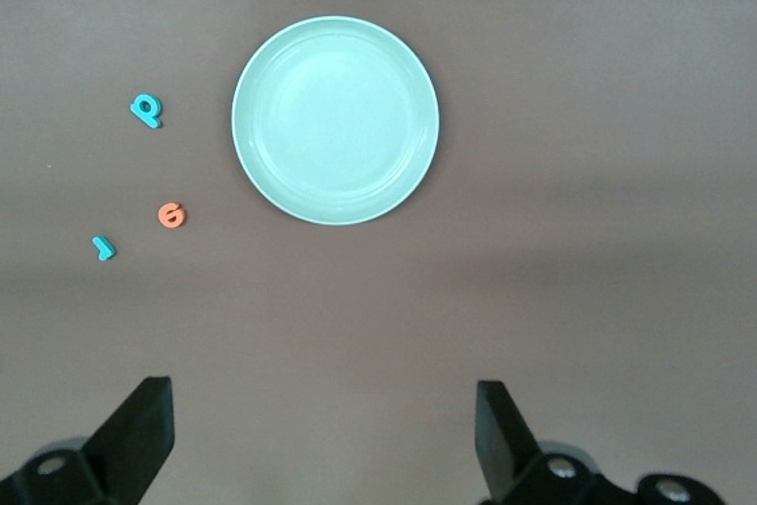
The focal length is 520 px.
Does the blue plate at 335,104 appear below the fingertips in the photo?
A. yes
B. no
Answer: B. no
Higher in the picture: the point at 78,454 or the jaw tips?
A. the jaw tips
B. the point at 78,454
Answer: A. the jaw tips
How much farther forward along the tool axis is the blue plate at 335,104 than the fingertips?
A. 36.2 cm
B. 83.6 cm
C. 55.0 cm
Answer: A. 36.2 cm
